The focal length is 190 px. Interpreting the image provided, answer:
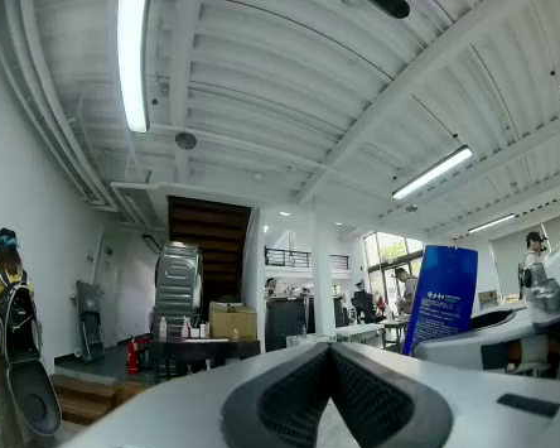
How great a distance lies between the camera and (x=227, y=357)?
1.55 meters

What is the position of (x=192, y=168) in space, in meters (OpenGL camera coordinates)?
(-1.176, 0.747, -2.546)

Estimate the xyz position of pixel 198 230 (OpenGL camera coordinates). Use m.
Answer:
(-1.361, -0.084, -3.207)

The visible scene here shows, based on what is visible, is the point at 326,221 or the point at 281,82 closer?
the point at 281,82

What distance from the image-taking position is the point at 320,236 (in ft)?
9.52

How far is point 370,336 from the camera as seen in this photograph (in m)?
2.28

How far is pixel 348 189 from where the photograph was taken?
284.3 cm

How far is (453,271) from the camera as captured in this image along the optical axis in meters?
0.12

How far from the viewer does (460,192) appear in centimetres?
245.0

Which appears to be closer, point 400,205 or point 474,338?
point 474,338

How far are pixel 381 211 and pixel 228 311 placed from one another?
10.372 feet

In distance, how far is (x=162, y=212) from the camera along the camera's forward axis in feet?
10.50

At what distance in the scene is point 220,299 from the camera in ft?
9.99

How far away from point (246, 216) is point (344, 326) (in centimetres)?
244.8

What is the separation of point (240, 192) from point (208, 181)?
460 millimetres

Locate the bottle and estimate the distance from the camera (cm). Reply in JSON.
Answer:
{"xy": [440, 294], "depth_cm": 12.2}

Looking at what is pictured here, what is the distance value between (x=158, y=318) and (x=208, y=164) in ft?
6.45

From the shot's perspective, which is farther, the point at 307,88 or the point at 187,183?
the point at 187,183
